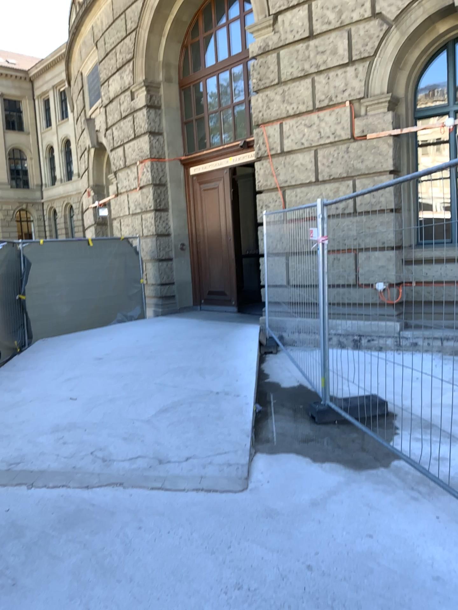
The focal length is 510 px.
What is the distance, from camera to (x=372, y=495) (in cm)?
316

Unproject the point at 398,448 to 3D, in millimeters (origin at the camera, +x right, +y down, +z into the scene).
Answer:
(1295, 1114, 3932)

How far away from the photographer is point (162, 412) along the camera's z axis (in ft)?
15.6

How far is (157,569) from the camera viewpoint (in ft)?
8.11

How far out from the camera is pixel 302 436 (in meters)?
4.22

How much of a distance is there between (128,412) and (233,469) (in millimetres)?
1559

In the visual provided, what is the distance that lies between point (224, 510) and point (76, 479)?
113 centimetres

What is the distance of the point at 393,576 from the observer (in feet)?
7.71

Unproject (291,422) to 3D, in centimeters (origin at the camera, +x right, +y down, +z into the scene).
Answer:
(54, 105, 453)

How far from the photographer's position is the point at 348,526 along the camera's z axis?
9.20 feet

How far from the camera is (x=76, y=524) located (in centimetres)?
294

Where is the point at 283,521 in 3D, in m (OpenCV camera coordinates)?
(0.30, 1.24, 2.89)

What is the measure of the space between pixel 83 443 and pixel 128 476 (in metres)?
0.75

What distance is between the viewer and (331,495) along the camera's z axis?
10.4ft

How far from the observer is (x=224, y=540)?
2.71 metres
